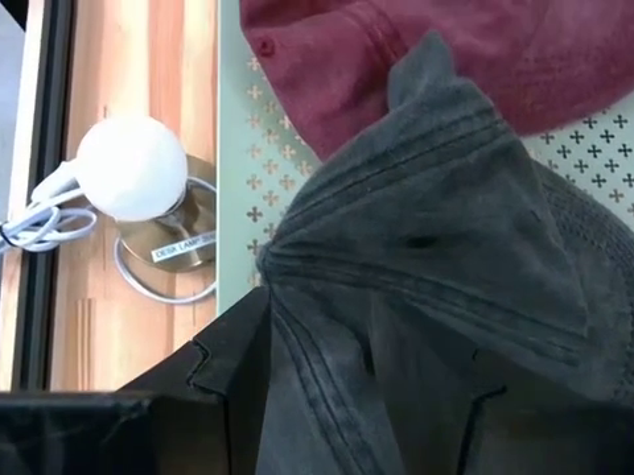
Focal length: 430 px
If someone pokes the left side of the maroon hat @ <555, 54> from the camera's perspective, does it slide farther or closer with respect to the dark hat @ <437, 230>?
Farther.
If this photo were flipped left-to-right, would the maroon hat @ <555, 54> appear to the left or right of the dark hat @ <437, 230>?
Left.
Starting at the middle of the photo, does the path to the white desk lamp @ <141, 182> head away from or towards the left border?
Towards.
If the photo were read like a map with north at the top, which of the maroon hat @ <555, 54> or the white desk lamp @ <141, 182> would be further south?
The white desk lamp.
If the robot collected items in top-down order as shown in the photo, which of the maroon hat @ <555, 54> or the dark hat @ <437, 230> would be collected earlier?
The maroon hat.
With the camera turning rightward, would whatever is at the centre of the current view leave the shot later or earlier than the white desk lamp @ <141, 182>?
Later.
